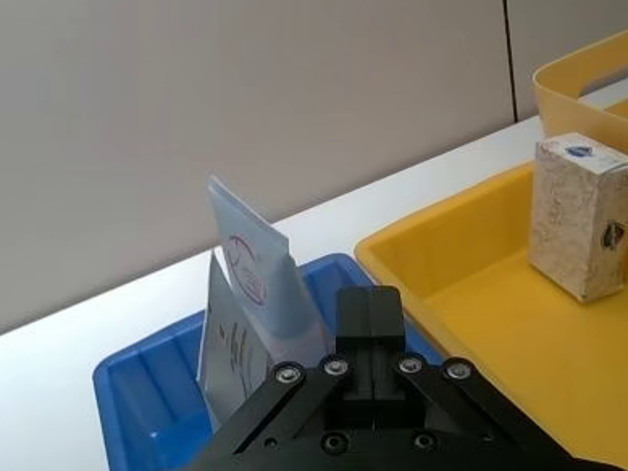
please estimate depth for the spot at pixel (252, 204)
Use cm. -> Approximately 61.4 centimetres.
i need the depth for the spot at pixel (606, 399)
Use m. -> Roughly 0.362 metres.
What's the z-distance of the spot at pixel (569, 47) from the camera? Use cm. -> About 68.1 centimetres.
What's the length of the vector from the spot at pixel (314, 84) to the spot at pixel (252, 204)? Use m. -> roughly 0.127 metres
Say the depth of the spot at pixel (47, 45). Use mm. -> Roughly 479 millimetres.
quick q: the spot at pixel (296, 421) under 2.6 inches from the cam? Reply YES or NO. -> NO
